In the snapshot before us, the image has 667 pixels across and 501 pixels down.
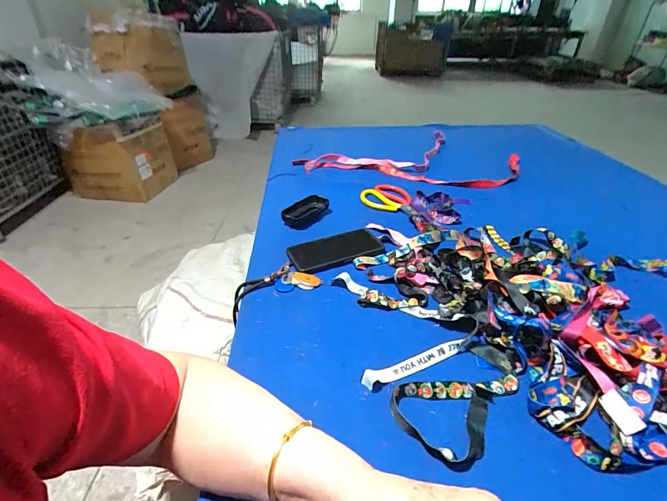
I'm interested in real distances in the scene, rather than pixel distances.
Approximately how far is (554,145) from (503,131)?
171mm

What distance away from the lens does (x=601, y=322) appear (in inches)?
18.30

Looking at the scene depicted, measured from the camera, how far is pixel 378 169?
3.108ft

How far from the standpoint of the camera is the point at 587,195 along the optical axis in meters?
1.241

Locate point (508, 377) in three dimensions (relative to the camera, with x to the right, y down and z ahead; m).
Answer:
(0.205, 0.149, 0.417)

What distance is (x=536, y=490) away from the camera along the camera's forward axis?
32.9 centimetres

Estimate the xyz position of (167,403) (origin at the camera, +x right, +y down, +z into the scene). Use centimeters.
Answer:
(-14.3, 13.2, 30.7)

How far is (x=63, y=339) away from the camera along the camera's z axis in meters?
0.220

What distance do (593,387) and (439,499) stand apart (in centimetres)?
28.3

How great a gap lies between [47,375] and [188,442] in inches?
5.61

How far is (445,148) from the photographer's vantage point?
1181mm

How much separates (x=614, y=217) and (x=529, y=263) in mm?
924

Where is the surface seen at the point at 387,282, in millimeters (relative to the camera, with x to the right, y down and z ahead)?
(85, 51, 565)

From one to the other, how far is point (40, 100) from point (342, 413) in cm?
255.8

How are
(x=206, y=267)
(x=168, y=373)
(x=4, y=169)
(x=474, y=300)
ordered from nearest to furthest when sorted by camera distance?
1. (x=168, y=373)
2. (x=474, y=300)
3. (x=206, y=267)
4. (x=4, y=169)

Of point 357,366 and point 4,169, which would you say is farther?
point 4,169

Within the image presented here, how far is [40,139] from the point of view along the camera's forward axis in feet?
7.047

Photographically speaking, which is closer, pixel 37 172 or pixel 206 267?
pixel 206 267

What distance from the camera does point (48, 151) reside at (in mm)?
2196

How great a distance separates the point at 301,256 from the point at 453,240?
0.288 metres

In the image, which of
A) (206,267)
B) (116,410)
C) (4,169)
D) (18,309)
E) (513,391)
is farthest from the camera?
(4,169)

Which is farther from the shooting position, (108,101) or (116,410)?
(108,101)

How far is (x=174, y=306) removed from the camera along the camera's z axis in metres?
1.168
